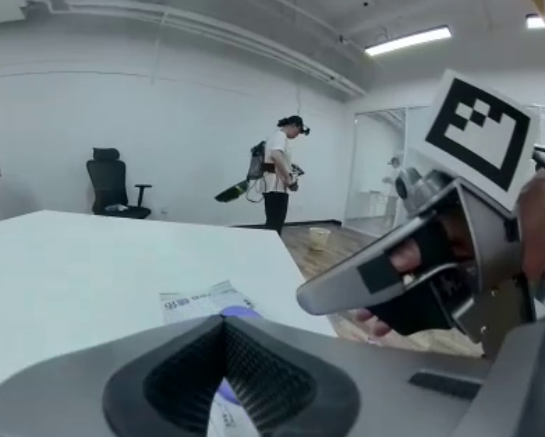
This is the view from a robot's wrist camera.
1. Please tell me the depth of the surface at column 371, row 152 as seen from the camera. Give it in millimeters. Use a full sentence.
Measured from the camera, the surface at column 371, row 152 is 4012 mm away.
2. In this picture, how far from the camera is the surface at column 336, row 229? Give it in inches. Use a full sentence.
In this image, the depth of the surface at column 336, row 229 is roughly 162.7 in.
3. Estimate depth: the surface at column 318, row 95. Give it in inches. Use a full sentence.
The z-distance from the camera to the surface at column 318, row 95 is 145.0 in.
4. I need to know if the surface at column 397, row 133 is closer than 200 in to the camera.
yes
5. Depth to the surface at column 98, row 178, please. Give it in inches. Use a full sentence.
The surface at column 98, row 178 lies at roughly 66.7 in from the camera.
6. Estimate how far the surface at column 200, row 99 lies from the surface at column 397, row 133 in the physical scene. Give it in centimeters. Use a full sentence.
The direct distance between the surface at column 397, row 133 and the surface at column 200, row 99 works out to 341.0 cm.
